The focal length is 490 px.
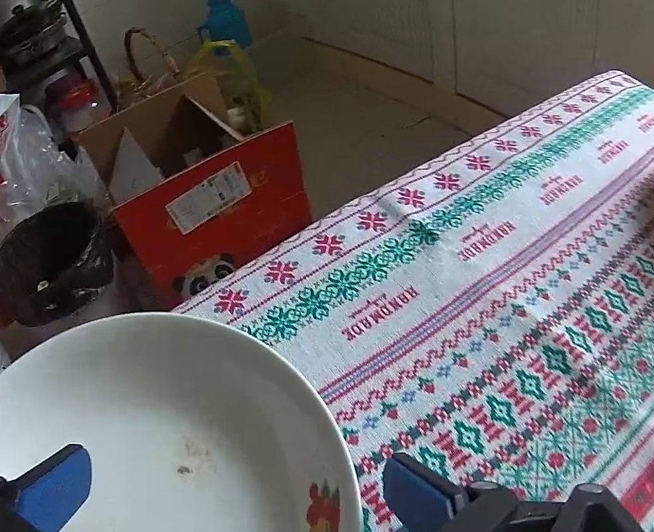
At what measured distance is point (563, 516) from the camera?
7.5 cm

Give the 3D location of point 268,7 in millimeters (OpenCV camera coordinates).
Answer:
(-172, -964, 1643)

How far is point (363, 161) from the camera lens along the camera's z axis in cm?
126.0

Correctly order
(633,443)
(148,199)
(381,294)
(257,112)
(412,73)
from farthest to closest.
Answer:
1. (412,73)
2. (257,112)
3. (148,199)
4. (381,294)
5. (633,443)

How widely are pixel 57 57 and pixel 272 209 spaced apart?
824mm

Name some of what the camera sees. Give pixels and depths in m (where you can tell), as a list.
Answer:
- black bin [57, 264]
- red box [215, 211]: 0.762 m

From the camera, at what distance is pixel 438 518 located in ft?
0.31

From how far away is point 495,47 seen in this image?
1041 mm

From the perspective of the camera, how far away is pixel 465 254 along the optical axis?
24.0 centimetres

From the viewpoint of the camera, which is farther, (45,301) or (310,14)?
(310,14)

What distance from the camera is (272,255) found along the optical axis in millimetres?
255

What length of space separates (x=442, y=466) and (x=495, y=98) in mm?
1153

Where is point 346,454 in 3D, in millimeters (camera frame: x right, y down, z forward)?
(7, 57, 144)

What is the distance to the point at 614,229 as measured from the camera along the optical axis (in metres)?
0.24

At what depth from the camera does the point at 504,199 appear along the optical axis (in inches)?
10.34

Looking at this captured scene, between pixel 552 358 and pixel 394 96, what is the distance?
1363mm

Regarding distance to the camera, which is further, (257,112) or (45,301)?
(257,112)

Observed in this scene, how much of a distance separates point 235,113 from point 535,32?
0.73 m
